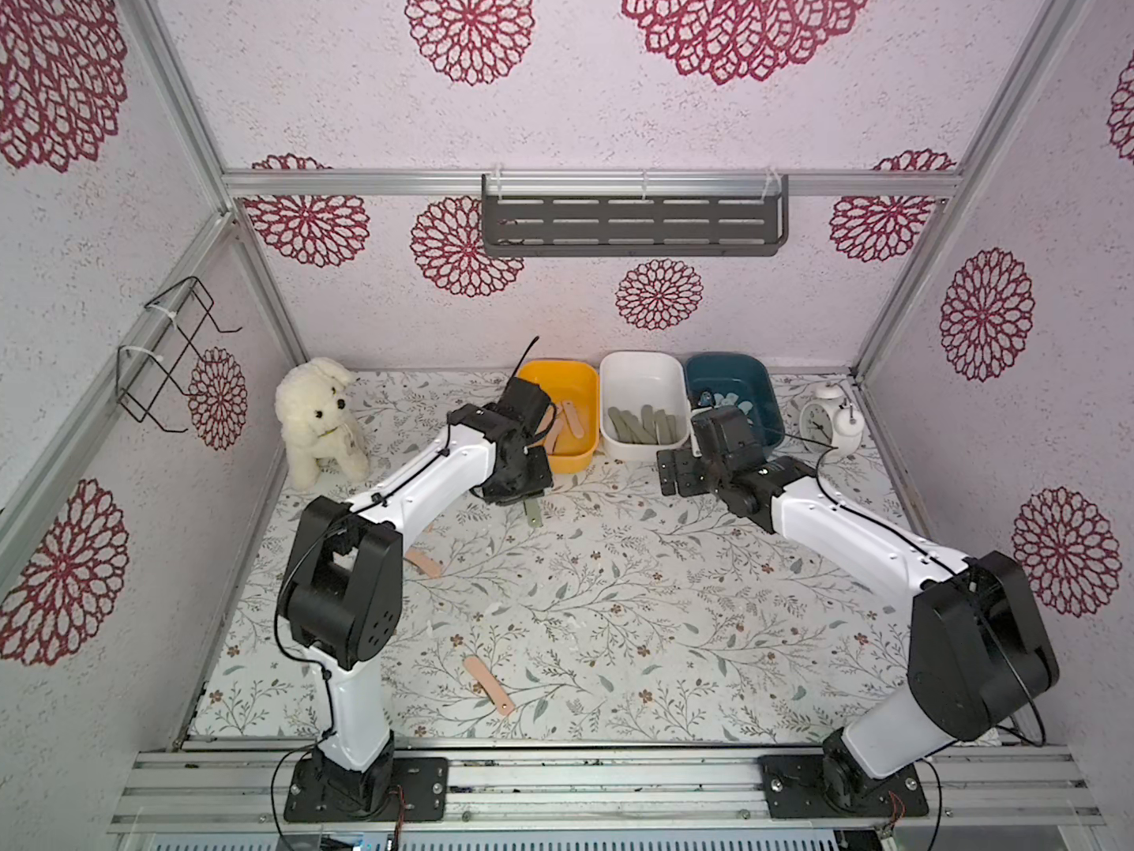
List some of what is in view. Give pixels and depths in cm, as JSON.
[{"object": "white plush dog toy", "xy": [320, 434], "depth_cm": 96.3}]
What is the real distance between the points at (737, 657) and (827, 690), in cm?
12.8
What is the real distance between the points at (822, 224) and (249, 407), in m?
1.070
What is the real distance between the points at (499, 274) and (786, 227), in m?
0.504
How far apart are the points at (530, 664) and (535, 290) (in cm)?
66.7
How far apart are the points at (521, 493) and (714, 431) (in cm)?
28.4
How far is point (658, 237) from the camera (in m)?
0.956
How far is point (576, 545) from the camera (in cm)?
98.7
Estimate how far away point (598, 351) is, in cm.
124.7
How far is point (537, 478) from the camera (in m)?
0.836
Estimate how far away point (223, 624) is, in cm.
95.0
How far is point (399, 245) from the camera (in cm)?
105.3
